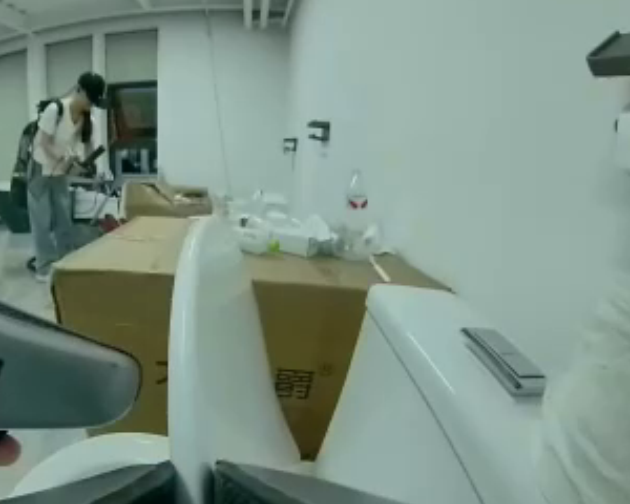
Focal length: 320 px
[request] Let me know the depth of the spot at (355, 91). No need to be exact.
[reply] 4 feet
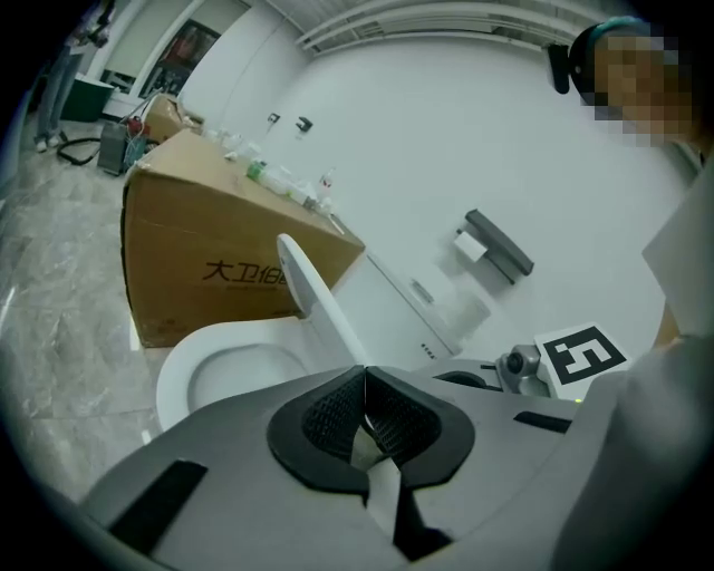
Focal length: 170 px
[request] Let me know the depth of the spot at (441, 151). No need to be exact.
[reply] 2 feet
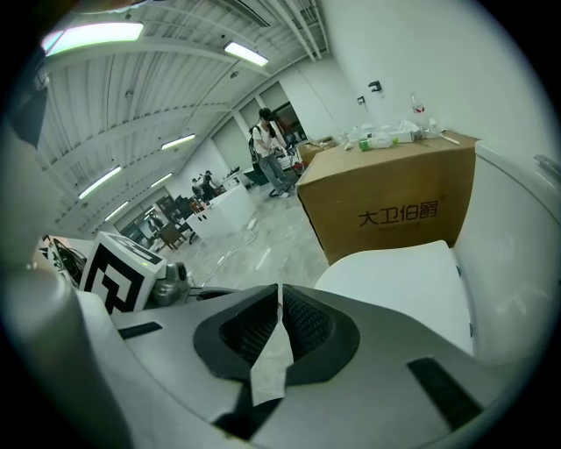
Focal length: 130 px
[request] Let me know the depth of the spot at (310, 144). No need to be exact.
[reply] 8 feet
